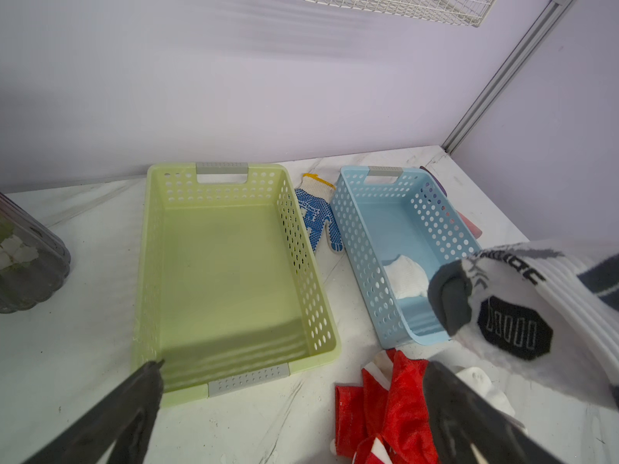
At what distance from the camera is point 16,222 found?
256 mm

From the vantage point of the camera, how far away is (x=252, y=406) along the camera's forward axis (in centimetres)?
30.9

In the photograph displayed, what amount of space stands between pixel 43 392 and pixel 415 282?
50.9cm

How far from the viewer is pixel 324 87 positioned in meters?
0.507

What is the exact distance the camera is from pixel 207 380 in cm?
30.8

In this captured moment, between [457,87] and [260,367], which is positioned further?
[457,87]

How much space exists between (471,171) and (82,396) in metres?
0.970

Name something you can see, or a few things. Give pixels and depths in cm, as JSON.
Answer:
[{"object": "green basket", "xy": [153, 258], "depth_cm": 32.1}, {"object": "blue dotted glove", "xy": [317, 213], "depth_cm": 50.6}, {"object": "blue basket", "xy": [356, 226], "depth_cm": 43.3}]

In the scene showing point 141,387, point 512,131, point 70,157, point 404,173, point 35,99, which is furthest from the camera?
point 512,131

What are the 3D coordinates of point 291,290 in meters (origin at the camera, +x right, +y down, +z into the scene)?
(-0.030, 0.085, 0.402)

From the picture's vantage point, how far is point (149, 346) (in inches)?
10.81

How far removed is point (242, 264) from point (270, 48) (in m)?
0.325

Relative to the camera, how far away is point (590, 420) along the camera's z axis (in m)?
0.430

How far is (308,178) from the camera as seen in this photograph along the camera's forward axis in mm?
545

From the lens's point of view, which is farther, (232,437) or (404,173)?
(404,173)

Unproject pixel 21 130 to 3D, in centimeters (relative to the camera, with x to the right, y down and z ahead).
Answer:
(-40.8, -13.5, 34.4)

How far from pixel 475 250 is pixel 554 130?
1.373 ft

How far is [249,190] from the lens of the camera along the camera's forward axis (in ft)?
1.470
